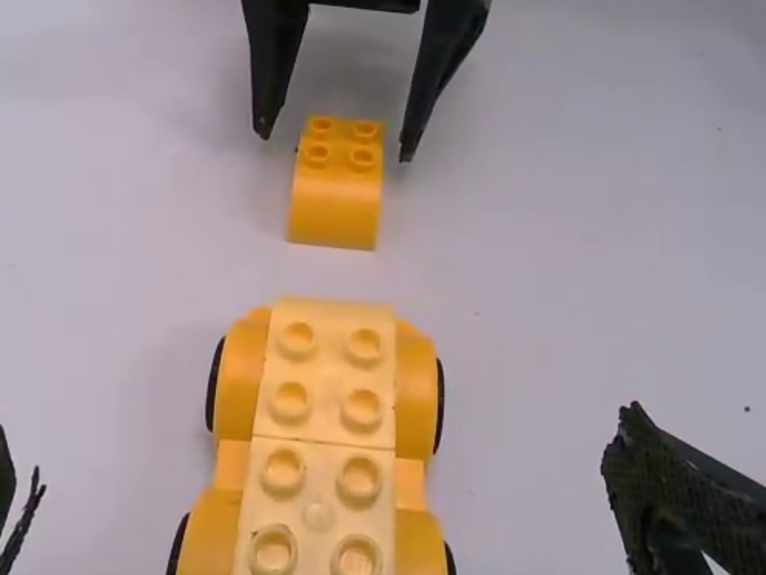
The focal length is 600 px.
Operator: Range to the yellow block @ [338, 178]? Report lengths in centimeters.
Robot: Around 21.3 cm
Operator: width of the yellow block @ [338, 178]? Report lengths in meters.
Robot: Around 0.030 m
